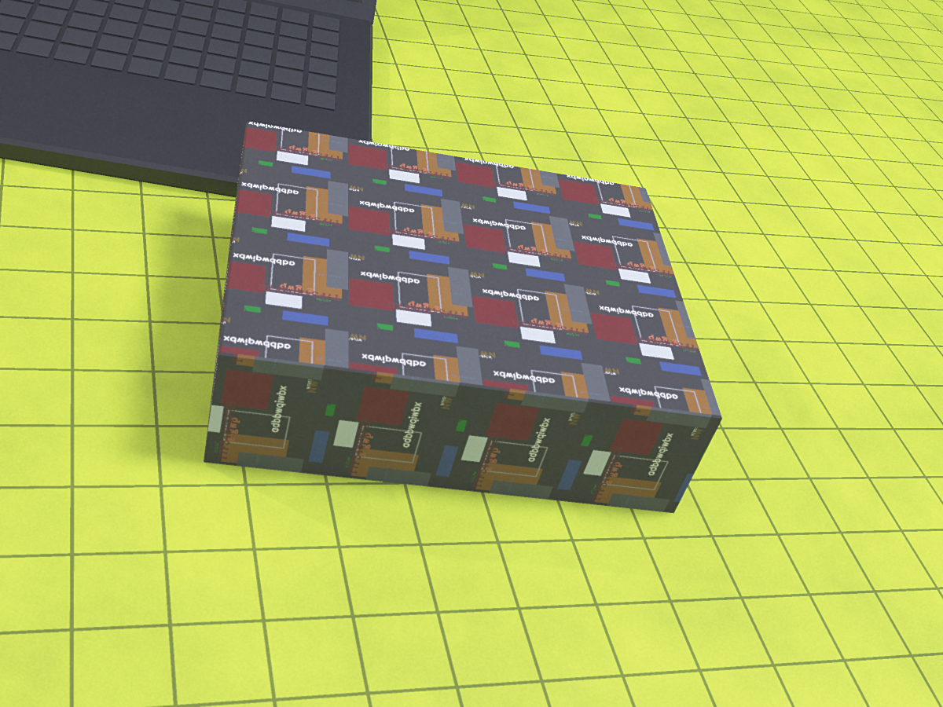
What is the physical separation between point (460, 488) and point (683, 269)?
8.94 inches

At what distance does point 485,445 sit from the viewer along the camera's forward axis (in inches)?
18.88

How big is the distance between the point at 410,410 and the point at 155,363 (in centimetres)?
11.9

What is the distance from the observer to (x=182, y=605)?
42.3 cm

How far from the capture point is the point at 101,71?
0.65m

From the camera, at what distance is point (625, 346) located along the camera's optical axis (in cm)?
49.9

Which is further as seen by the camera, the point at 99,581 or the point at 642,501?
the point at 642,501

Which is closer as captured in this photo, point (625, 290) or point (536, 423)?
point (536, 423)

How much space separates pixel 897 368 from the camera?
2.095 ft

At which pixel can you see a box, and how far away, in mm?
[453, 327], 481 mm

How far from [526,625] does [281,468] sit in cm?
11.3

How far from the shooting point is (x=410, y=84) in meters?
0.74

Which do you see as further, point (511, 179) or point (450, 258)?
point (511, 179)

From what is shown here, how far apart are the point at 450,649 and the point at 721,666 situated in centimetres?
10.4

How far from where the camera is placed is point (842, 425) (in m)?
0.59

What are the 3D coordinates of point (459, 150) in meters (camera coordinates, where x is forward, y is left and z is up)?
(0.699, 0.007, 0.116)

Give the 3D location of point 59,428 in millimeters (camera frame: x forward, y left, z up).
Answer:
(470, 158, -29)

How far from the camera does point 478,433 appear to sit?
1.557 feet
